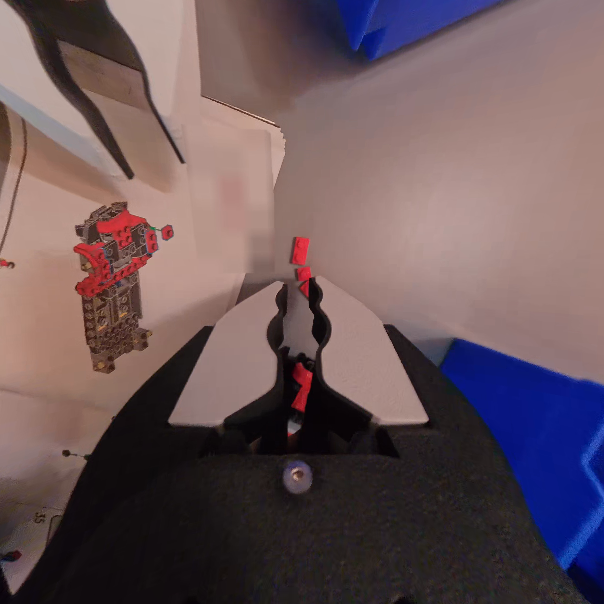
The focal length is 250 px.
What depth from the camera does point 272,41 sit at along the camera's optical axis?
5.21 inches

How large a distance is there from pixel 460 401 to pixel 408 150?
5.62 inches

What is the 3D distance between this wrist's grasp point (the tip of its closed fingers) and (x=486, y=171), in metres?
0.134

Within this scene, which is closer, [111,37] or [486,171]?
[111,37]

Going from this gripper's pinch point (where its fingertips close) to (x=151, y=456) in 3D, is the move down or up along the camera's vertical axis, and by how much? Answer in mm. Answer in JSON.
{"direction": "down", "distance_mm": 44}

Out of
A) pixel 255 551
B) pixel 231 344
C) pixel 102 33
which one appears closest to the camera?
pixel 255 551

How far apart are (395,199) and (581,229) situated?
12.8 centimetres

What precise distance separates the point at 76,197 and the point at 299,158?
4.82 inches

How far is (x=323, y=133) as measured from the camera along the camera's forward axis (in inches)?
5.65

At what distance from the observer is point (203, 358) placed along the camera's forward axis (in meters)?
0.081

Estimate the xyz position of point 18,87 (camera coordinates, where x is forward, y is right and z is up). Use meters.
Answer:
(0.072, -0.080, 0.061)

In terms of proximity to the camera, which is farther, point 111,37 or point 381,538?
point 111,37

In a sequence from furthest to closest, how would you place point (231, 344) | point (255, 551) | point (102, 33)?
1. point (102, 33)
2. point (231, 344)
3. point (255, 551)

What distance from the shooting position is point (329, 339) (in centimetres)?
8.8

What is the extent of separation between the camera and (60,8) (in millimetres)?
123

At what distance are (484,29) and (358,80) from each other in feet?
0.243

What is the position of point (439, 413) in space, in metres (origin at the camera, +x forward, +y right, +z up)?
(0.065, 0.035, -0.028)

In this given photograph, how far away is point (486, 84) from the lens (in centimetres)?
14.4

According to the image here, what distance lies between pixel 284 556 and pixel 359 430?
0.031 m

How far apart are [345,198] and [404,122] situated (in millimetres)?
53

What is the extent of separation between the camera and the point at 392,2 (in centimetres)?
9.2

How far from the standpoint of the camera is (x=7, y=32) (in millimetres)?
65

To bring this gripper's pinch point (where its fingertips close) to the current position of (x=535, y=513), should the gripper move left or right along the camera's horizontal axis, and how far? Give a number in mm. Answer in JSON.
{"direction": "right", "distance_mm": 86}

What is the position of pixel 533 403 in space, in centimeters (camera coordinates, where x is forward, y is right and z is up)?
(10.9, 10.0, -4.4)

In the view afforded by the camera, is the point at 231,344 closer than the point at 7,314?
Yes

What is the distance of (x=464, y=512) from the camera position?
0.147ft

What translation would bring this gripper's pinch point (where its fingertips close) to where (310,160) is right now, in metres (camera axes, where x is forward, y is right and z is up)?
(0.002, 0.006, 0.072)
